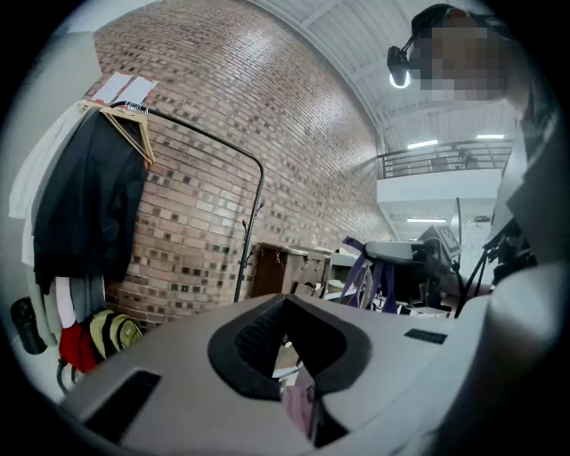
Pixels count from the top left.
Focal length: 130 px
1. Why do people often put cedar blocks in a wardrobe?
The scent of cedar helps keep moths away from clothes.
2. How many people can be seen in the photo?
One person can be seen, at the upper right.
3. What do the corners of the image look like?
Dark and rounded off, like a fisheye view.
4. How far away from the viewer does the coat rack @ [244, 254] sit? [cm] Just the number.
74
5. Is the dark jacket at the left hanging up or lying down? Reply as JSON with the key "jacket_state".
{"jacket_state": "hanging up"}
